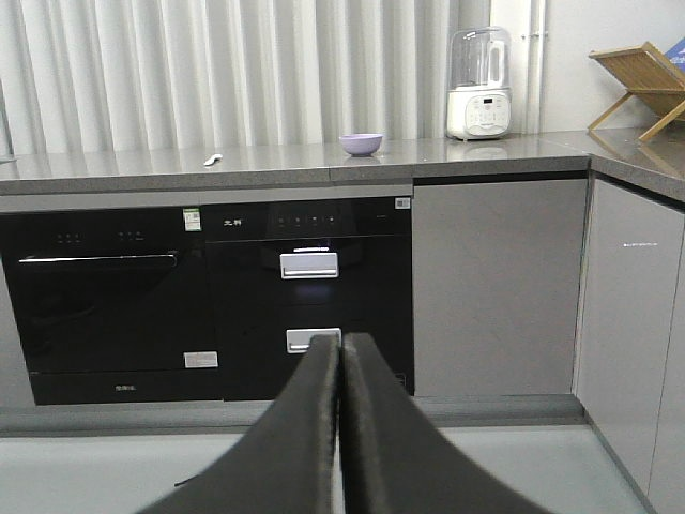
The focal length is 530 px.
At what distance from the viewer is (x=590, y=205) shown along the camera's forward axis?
1399 mm

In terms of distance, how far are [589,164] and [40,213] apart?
1.471 metres

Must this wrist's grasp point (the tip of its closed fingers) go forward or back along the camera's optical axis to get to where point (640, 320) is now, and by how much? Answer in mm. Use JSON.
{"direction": "forward", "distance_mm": 1046}

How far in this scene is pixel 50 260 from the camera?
4.941 feet

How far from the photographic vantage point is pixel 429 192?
1.419 m

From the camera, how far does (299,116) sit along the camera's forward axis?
2.031 m

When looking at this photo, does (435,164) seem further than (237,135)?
No

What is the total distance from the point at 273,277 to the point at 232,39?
966 millimetres

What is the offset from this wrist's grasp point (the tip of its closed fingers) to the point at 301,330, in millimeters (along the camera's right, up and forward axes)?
(-118, -234, 1442)

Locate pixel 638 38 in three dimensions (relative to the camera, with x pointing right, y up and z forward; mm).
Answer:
(1029, 704, 1856)

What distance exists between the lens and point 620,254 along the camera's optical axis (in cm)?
124.6

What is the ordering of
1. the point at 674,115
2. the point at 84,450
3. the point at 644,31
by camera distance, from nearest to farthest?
the point at 674,115, the point at 84,450, the point at 644,31

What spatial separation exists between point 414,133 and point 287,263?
0.800m

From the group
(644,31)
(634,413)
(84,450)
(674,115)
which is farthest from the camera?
(644,31)

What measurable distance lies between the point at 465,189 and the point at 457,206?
50 mm

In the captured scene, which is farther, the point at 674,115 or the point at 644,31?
the point at 644,31

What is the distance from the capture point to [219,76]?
1975 millimetres

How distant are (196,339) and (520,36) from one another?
1484 millimetres

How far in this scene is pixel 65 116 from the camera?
2066 mm

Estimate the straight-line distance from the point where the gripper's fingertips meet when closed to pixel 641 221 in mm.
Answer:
1206

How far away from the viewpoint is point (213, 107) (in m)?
1.992

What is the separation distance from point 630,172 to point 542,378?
2.268 ft

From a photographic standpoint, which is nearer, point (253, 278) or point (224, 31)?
point (253, 278)

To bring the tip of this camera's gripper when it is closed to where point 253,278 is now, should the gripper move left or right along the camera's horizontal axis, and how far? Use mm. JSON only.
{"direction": "left", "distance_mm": 252}

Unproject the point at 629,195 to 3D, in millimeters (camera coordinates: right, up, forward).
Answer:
(638, 100, 1185)

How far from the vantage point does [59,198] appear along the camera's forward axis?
4.799 ft

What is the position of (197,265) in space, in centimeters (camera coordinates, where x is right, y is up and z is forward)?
(-40.7, -6.9, 150.6)
